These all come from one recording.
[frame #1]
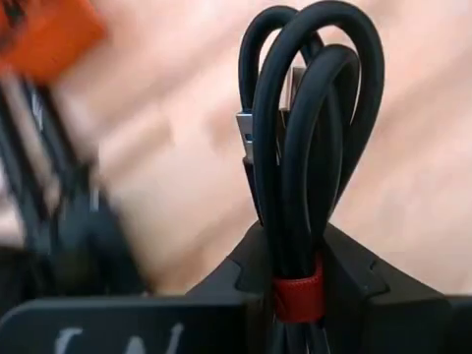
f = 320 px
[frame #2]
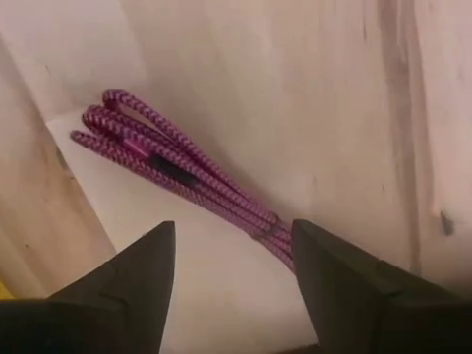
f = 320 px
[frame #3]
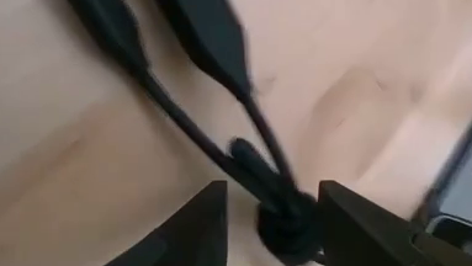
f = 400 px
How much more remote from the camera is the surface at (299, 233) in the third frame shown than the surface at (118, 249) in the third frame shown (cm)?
2.2 centimetres
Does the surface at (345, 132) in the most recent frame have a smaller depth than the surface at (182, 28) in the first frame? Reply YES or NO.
YES
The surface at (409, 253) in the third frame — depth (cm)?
6.6 centimetres
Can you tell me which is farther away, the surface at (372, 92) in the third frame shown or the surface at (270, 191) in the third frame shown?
the surface at (372, 92) in the third frame shown
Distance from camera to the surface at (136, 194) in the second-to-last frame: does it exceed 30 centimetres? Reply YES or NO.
NO
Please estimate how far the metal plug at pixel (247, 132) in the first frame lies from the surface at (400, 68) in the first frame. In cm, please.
22.2 centimetres
